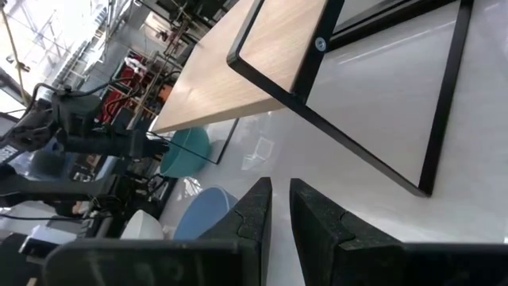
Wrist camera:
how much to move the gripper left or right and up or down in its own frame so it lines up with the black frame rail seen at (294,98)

0.8 cm right, then 3.3 cm up

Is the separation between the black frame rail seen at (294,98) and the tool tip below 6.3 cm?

yes

